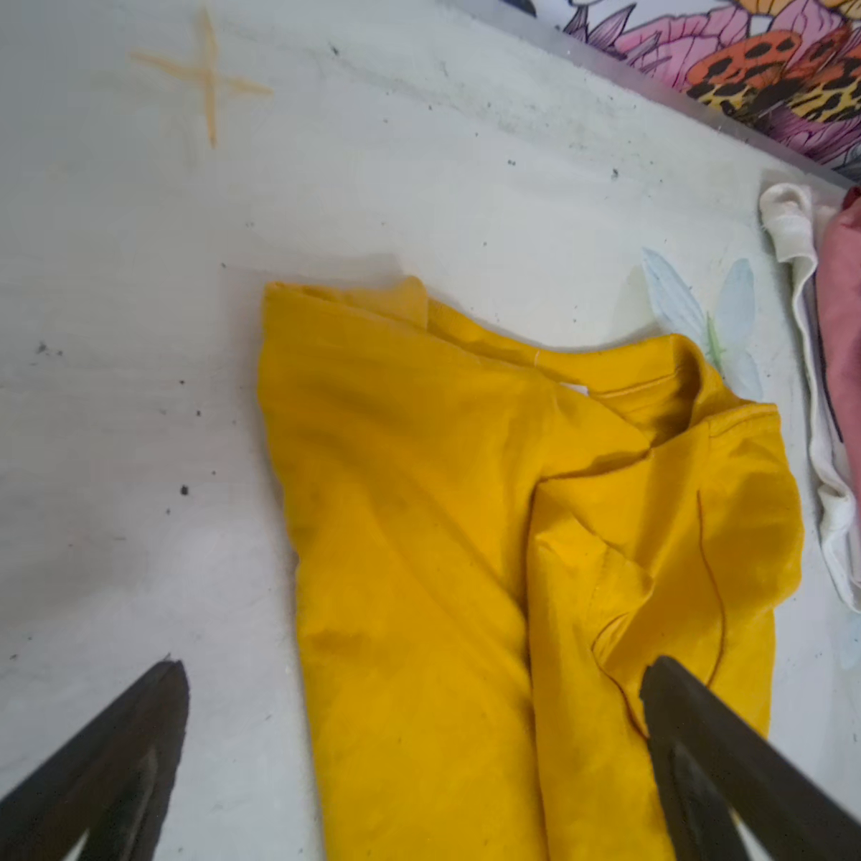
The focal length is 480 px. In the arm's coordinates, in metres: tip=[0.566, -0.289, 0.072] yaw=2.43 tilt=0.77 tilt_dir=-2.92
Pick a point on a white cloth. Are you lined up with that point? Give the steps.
White cloth: at (786, 201)
Where the gripper would land if lowered vertically: (331, 632)
Gap right in the image: about 0.271 m
Gap up in the image: about 0.189 m
Image right, in the arm's axes = (cos(yaw), sin(yaw)) = (cos(2.43), sin(2.43)) = (-0.757, 0.653)
Image up, in the arm's axes = (-sin(yaw), cos(yaw)) = (-0.653, -0.757)
Move = gap right * image right + gap up * image up = 0.271 * (-0.757, 0.653) + 0.189 * (-0.653, -0.757) = (-0.329, 0.034) m
Goal = tip + move = (0.566, -0.289) + (-0.329, 0.034) = (0.237, -0.255) m
Length of the move = sqrt((-0.329)^2 + 0.034^2) = 0.331 m
Lined up (within 0.02 m)? 0.331 >= 0.02, so no
